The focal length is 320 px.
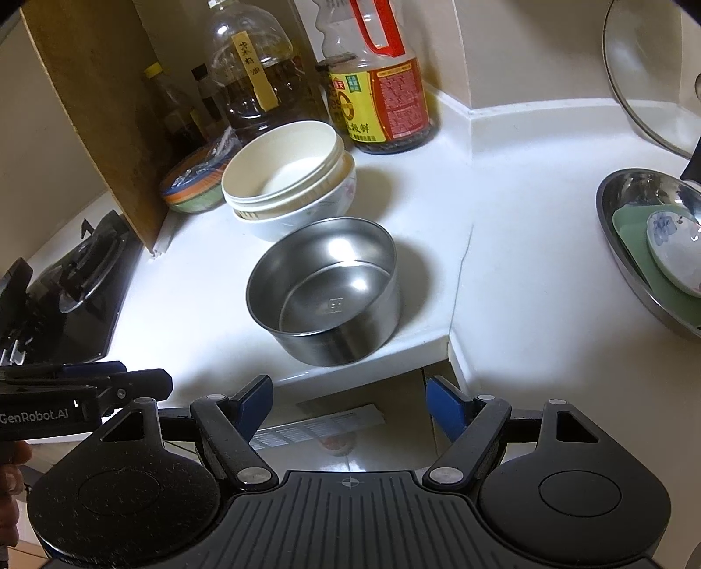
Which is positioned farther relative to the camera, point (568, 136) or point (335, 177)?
point (568, 136)

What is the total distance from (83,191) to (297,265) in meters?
0.796

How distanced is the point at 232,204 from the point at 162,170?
32.1 cm

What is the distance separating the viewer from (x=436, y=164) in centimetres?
35.2

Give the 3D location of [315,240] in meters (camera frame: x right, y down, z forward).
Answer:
(-0.025, -0.046, 0.266)

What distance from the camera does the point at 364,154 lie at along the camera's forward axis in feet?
1.343

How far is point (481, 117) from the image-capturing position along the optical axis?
30.0cm

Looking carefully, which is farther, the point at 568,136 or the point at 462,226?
the point at 568,136

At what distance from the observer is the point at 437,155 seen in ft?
1.198

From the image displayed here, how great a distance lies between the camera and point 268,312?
247mm

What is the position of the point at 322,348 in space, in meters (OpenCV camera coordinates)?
(-0.015, 0.033, 0.205)

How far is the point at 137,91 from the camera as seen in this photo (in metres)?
0.379

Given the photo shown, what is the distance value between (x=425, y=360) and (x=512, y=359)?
65 millimetres

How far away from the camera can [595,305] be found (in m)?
0.193

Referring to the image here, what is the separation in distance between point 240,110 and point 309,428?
39.0cm

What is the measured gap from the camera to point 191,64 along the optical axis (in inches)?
18.10

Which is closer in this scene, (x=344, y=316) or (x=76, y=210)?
(x=344, y=316)
